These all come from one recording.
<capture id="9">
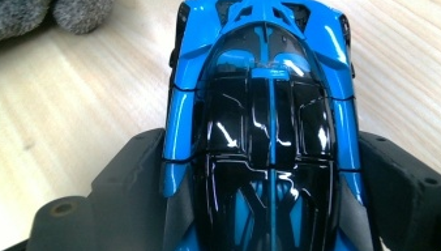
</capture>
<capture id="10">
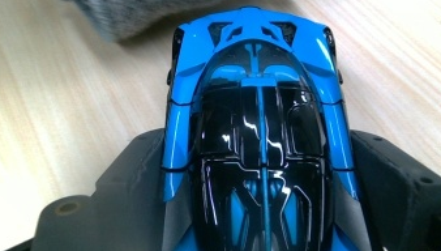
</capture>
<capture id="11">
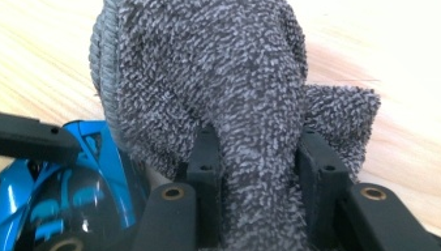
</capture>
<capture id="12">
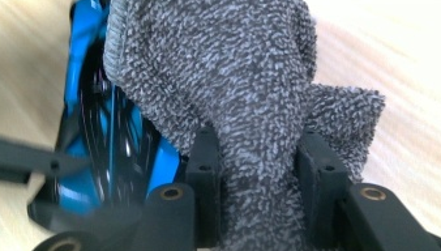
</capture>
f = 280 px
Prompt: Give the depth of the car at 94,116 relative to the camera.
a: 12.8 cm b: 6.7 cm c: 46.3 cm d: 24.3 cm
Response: a

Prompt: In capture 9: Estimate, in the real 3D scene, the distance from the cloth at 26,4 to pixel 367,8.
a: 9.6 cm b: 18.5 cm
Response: b

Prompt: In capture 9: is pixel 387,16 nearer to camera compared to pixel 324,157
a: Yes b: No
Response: b

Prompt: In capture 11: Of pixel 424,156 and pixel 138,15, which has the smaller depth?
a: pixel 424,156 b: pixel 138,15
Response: b

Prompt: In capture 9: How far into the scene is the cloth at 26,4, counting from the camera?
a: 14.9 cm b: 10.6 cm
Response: a

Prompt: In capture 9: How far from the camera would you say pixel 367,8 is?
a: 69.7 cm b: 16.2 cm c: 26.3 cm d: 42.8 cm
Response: b

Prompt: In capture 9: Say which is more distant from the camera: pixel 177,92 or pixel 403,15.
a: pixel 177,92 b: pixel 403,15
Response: b

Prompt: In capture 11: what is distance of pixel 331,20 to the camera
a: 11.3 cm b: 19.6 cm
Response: b

